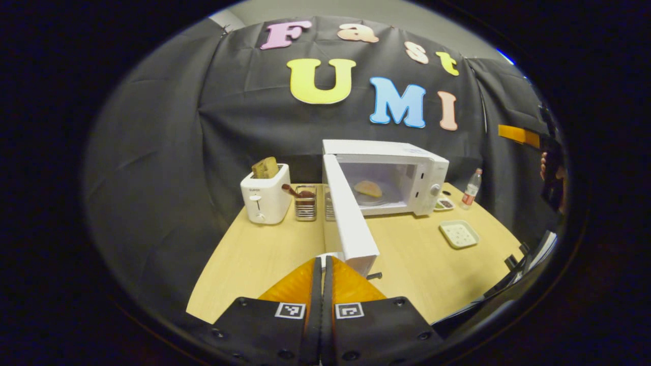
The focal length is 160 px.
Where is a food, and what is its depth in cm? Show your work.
Location: (368, 188)
Edges: (356, 184), (382, 193)
Apparent span = √((382 − 356)² + (193 − 184)²) = 28 px
Physical span ≈ 10.9 cm
Distance = focal length × physical span / apparent span = 160 × 10.9 / 28 = 62.3 cm
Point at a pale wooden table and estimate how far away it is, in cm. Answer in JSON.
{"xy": [264, 253], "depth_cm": 40.3}
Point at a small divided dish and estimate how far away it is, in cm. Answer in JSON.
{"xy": [444, 204], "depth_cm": 63.9}
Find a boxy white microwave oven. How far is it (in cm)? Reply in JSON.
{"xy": [396, 176], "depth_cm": 63.9}
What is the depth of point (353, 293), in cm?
7.7
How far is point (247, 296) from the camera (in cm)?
26.1
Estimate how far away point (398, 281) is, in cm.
31.1
